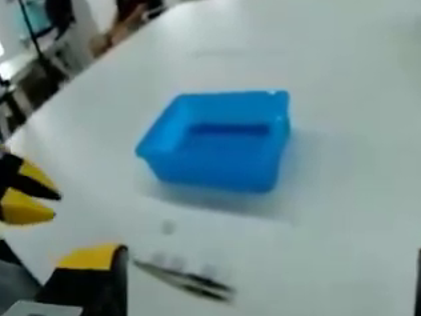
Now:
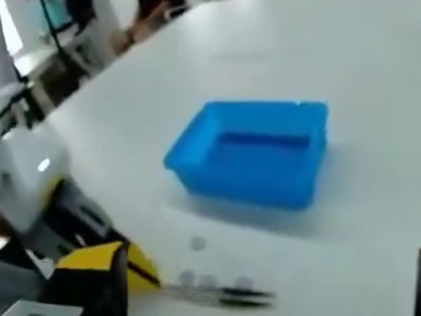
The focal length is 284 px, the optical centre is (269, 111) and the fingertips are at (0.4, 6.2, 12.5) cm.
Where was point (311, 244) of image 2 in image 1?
[276, 226]
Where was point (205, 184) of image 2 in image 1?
[176, 171]
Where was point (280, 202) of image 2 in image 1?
[246, 186]
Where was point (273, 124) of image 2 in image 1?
[241, 114]
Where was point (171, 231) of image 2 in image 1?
[142, 217]
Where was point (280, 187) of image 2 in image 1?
[246, 172]
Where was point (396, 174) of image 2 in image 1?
[360, 157]
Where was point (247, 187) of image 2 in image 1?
[213, 172]
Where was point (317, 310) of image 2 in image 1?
[285, 290]
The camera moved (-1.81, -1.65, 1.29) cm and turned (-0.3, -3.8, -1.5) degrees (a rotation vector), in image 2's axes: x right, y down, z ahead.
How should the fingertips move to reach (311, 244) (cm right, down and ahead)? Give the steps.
Match in image 1: (276, 226)
Lens distortion: too large to triangulate
Depth ≈ 24.8 cm
Right of the camera ≈ 4.0 cm
Down from the camera ≈ 12.6 cm
From the fingertips = (right, down, depth) − fingertips = (4.0, 12.6, 24.8) − (0.4, 6.2, 12.5) = (3.6, 6.4, 12.3) cm
Between the fingers? no
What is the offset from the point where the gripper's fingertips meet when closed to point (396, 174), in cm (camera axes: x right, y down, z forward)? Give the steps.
Match in image 1: (360, 157)
Lens distortion: too large to triangulate
Depth ≈ 28.9 cm
Right of the camera ≈ 14.2 cm
Down from the camera ≈ 6.9 cm
From the fingertips = (right, down, depth) − fingertips = (14.2, 6.9, 28.9) − (0.4, 6.2, 12.5) = (13.8, 0.7, 16.4) cm
Between the fingers? no
